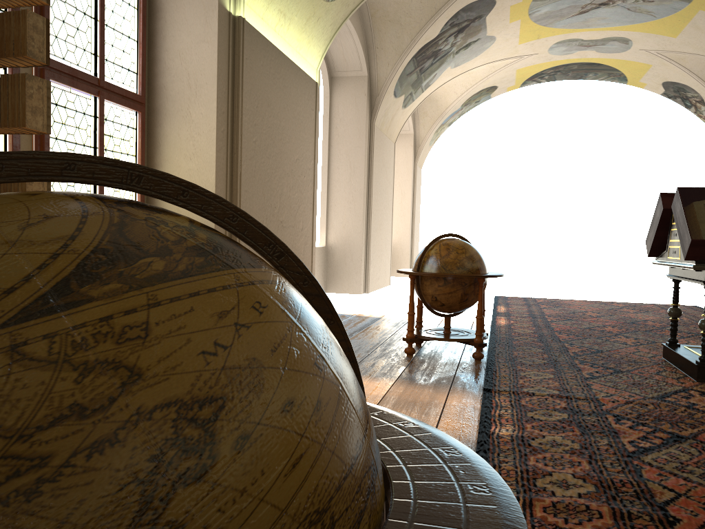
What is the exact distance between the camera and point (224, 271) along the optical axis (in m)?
0.73

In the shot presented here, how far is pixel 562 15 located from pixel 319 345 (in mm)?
17839

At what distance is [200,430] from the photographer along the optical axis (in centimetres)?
57

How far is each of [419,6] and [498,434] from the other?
11551 mm

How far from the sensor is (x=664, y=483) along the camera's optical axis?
3.41 meters

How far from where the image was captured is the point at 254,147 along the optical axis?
7.94m

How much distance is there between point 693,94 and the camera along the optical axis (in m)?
20.3

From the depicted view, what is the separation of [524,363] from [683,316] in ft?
22.6

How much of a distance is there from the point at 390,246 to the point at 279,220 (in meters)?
9.42

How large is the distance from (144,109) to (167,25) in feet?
3.37

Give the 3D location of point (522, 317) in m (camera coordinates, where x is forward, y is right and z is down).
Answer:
(11.01, 3.06, 0.73)

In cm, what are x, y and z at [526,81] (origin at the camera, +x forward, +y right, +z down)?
(2238, 637, -715)

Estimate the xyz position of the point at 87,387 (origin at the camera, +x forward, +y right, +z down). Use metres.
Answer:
(0.54, -0.23, 0.10)

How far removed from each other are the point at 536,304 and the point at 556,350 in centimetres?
609

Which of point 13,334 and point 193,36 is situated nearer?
point 13,334

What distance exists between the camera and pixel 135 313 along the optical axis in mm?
601

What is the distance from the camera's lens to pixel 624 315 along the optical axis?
1174cm

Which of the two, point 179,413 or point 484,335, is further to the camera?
point 484,335

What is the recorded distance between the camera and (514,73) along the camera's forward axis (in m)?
20.9

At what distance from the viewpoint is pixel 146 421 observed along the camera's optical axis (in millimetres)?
545

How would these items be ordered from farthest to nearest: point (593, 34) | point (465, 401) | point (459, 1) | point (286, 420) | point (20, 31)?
point (593, 34), point (459, 1), point (465, 401), point (20, 31), point (286, 420)

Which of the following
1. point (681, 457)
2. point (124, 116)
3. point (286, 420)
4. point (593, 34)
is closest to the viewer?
point (286, 420)

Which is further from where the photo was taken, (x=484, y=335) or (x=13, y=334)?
(x=484, y=335)
